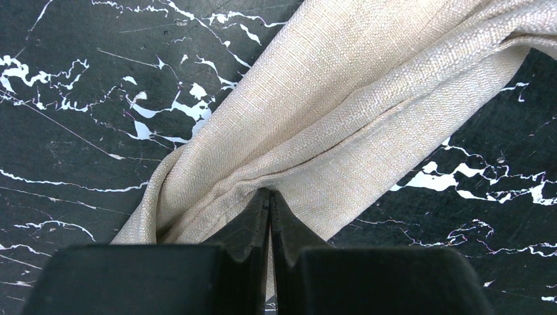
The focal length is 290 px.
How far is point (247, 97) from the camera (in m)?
0.125
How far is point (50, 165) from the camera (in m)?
0.140
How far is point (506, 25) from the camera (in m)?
0.093
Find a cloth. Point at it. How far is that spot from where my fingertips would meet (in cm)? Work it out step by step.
Where the fingertips would meet: pixel (268, 194), depth ≈ 14.9 cm
Cloth: pixel (364, 71), depth ≈ 12.7 cm
Ahead = object depth - fingertip depth = 12.7 - 14.9 = -2.2 cm
Right of the fingertips ≈ 4.3 cm
Down from the fingertips ≈ -5.7 cm
Distance = √(ahead² + right² + down²) = √((-2.2)² + 4.3² + (-5.7)²) = 7.5 cm
